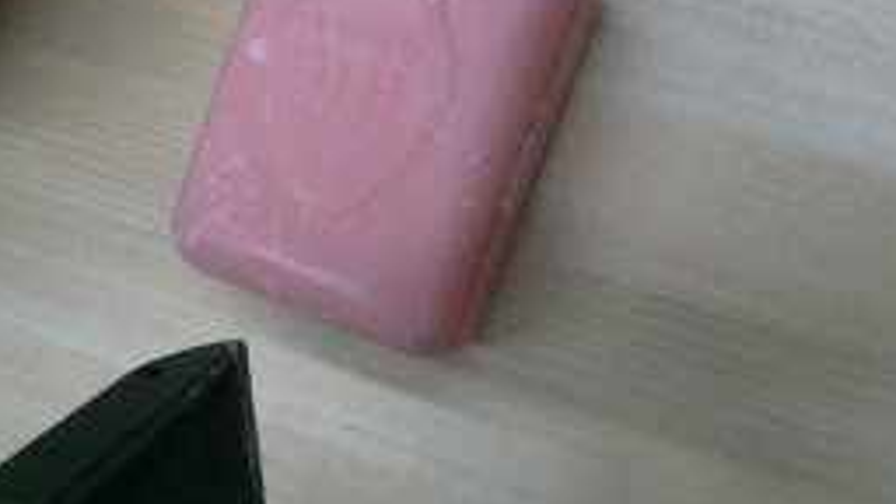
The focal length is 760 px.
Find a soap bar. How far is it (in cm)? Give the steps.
Pixel: (418, 12)
Endpoints: (235, 36), (540, 150)
Size in the image = √((540 - 235)² + (150 - 36)²) = 326 px
Real size ≈ 5.5 cm
Distance = focal length · real size / size in the image = 760 · 5.5 / 326 = 12.8 cm
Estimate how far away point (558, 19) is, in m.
0.123
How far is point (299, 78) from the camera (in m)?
0.125
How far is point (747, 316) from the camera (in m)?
0.141
